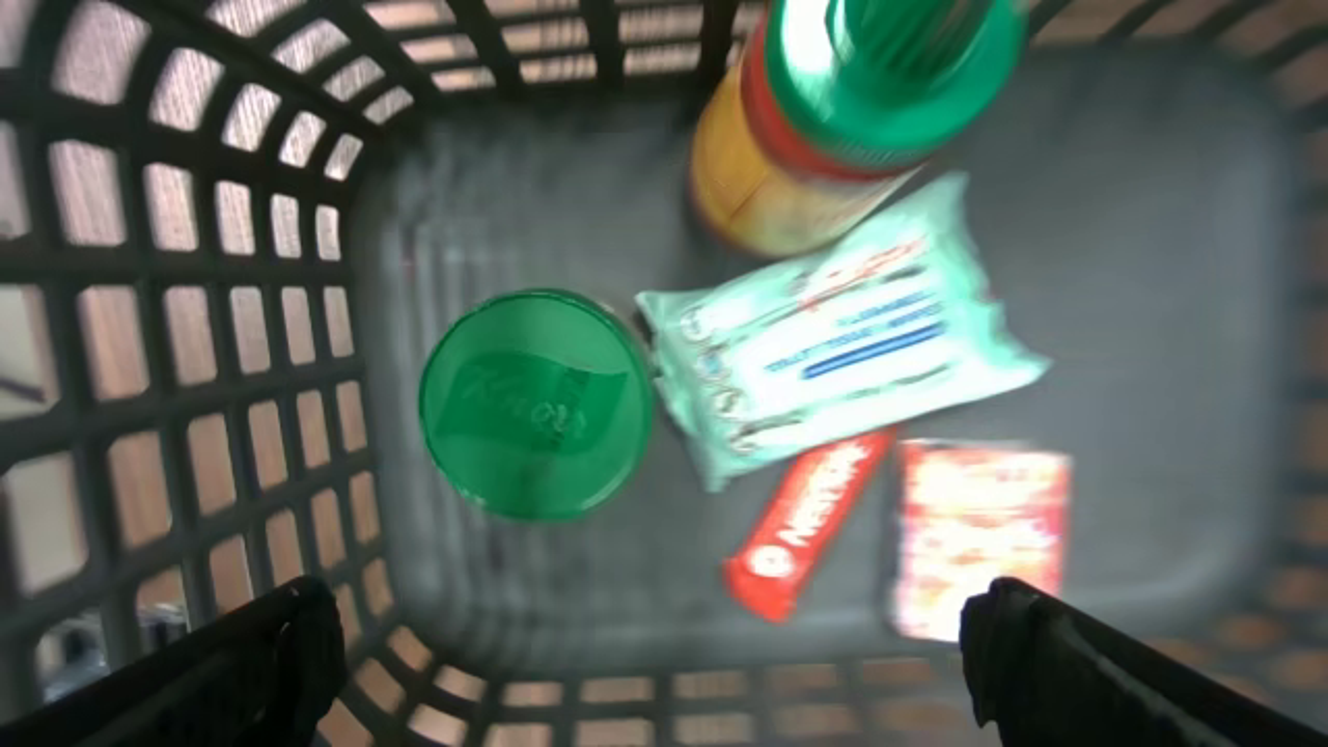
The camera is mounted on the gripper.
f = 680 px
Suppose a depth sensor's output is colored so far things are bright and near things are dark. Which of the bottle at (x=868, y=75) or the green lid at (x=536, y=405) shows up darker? the bottle
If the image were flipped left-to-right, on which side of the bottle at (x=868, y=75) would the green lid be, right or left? right
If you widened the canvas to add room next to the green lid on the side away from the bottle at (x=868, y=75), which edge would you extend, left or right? left
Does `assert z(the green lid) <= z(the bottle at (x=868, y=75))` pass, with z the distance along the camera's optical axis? no
